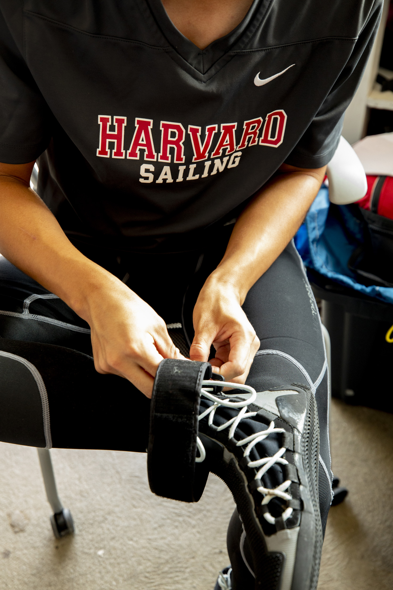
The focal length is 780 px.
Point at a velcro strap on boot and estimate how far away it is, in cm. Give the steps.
Location: (177, 431)
Edges: (174, 499), (179, 360)
Size in pixels = √((179 - 174)² + (499 - 360)²) = 139 px
True size ≈ 13.5 cm
Distance from the camera = focal length × true size / size in pixels = 780 × 13.5 / 139 = 75.8 cm
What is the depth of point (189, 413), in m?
0.748
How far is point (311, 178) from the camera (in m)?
1.037
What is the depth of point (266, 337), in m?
0.908
